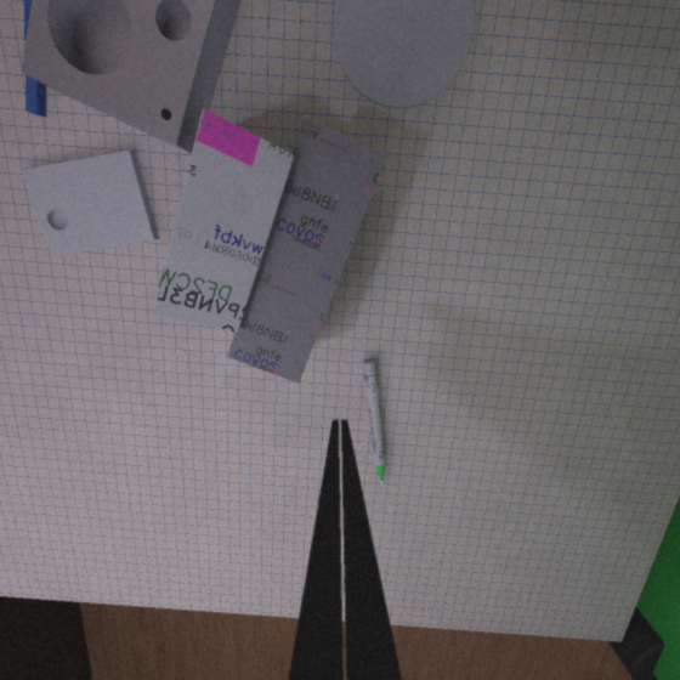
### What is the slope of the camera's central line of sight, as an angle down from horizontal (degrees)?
75°.

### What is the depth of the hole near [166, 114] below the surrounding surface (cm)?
1 cm.

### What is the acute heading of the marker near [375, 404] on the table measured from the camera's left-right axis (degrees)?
83°.

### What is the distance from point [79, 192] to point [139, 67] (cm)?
10 cm.

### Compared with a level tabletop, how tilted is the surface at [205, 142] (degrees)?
25°.

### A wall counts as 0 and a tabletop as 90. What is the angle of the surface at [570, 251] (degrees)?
90°.

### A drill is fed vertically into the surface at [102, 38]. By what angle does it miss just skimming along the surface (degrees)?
90°.

